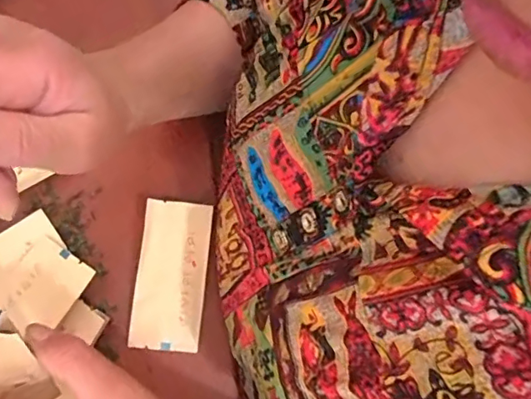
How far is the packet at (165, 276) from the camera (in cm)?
38.3
